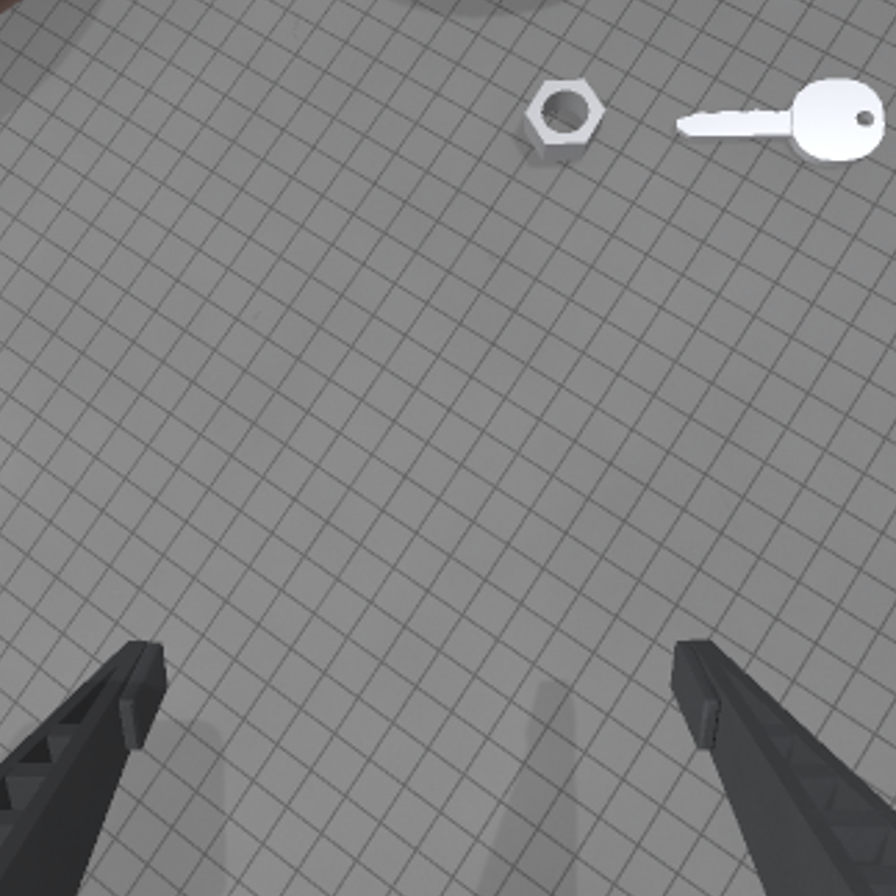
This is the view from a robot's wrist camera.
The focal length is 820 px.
(1) What's the distance between the gripper's fingertips and the nut (cm)?
Solution: 13.8 cm
(2) As seen by the hand camera, should the hand move up or down to line up on the key?
Solution: Up
(3) Would the gripper still be short of the key after advancing 20 cm in the direction it points? Return a boolean.
Solution: False
